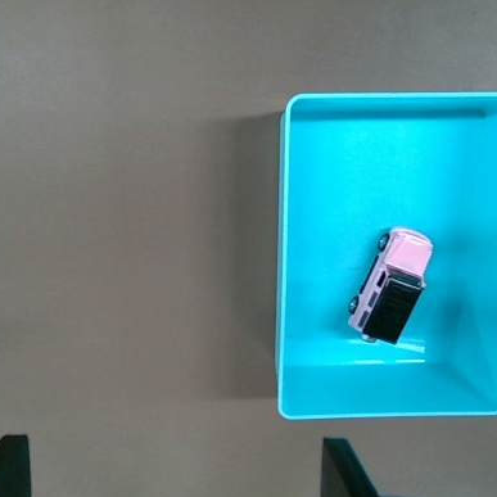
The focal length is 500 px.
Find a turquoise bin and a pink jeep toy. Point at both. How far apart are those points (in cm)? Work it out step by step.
Turquoise bin: pixel (448, 166), depth ~ 52.1 cm
Pink jeep toy: pixel (392, 288), depth ~ 49.5 cm
Offset in the image plane ~ 14.5 cm
Depth offset = 52.1 - 49.5 = 2.6 cm
Straight-line distance = sqrt(offset in the image plane**2 + depth offset**2) = sqrt(14.5**2 + 2.6**2) = 14.7 cm
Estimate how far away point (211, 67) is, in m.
0.50
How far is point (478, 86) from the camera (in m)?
0.51
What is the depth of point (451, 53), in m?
0.50
